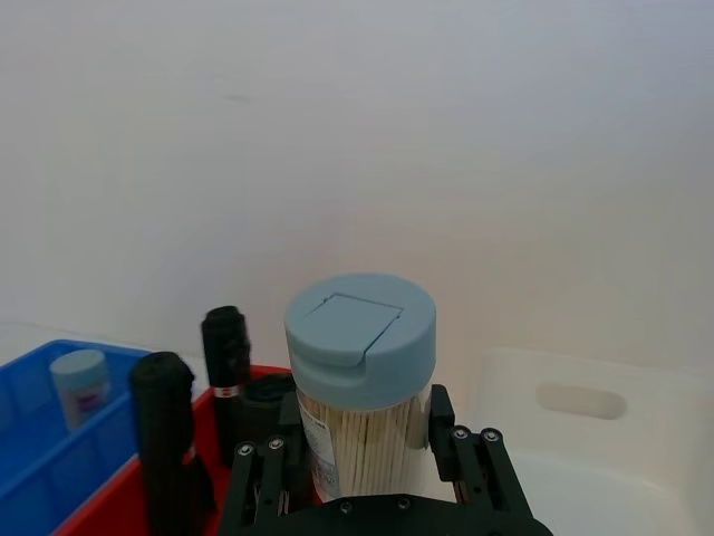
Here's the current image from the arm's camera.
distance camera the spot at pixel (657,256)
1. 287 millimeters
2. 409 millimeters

2

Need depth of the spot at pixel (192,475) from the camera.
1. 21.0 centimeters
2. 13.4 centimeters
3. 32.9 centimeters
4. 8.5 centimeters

3

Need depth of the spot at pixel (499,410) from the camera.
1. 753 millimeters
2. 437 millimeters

2

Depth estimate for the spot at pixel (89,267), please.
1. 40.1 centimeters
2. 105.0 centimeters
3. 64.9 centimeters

3

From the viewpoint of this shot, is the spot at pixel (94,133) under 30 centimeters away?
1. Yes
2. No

2

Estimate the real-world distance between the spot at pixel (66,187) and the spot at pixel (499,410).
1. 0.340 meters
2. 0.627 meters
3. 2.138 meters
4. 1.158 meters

2

